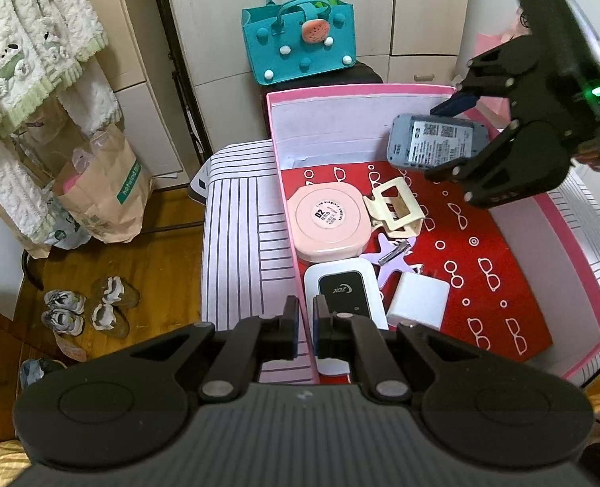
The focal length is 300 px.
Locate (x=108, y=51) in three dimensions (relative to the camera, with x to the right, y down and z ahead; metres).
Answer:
(-0.678, -0.668, 0.714)

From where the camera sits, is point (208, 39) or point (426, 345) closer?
point (426, 345)

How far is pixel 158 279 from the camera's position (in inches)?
41.95

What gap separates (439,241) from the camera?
0.26m

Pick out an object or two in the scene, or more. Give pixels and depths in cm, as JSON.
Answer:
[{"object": "paper bag", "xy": [104, 187], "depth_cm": 80.3}, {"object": "white pocket router", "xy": [343, 294], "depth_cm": 23.5}, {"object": "pink round case", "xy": [331, 223], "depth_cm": 25.9}, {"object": "white charger", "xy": [417, 304], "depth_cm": 21.2}, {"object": "purple star clip", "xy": [391, 254], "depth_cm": 24.8}, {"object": "teal bag", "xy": [299, 43], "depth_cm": 66.8}]

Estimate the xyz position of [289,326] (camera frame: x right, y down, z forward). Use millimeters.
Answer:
(-4, 31, 108)

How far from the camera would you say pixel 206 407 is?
53mm

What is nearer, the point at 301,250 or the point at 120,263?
the point at 301,250

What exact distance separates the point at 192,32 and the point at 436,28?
901 millimetres

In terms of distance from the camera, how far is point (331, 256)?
25.2 centimetres

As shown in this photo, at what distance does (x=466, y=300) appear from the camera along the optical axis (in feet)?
0.74

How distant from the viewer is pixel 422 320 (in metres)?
0.20

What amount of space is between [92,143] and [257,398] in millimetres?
1066

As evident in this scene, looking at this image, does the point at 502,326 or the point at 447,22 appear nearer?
the point at 502,326

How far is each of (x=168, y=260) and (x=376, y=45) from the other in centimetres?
115.7

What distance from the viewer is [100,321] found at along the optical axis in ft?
2.98

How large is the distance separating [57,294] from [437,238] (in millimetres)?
1385

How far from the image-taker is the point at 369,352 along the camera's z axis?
7.8 centimetres
